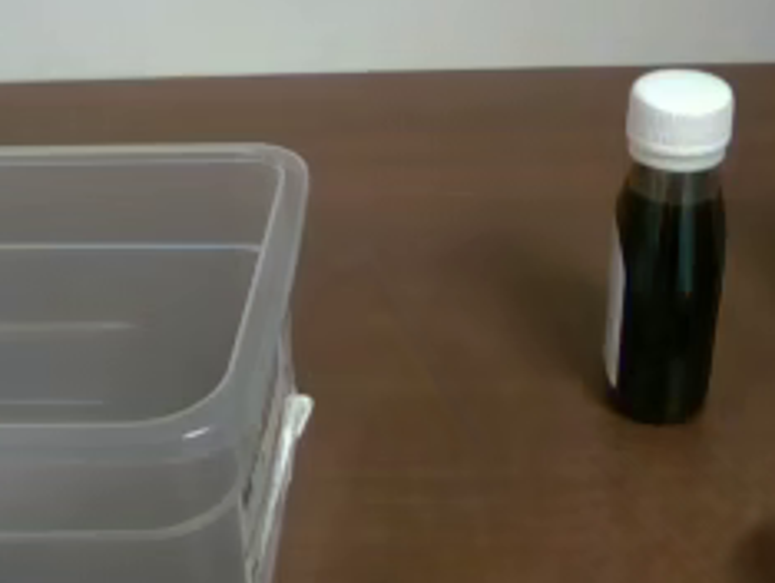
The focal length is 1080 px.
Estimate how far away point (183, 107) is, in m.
0.604
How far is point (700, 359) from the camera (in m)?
0.350
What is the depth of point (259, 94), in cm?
61.2
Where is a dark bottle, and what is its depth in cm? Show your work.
Pixel: (680, 120)
Opposite edges: (613, 242), (722, 251)
Apparent span = √((722 − 613)² + (251 − 242)²) = 109 px
Physical span ≈ 3.3 cm
Distance = focal length × physical span ÷ apparent span = 1080 × 3.3 ÷ 109 = 32.7 cm
